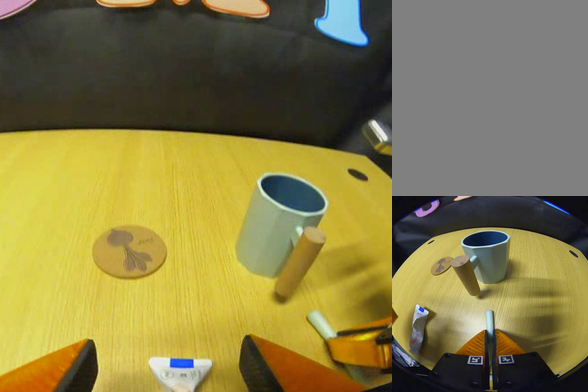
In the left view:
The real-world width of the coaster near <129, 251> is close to 7.8cm.
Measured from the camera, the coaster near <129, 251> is 29.3cm away.
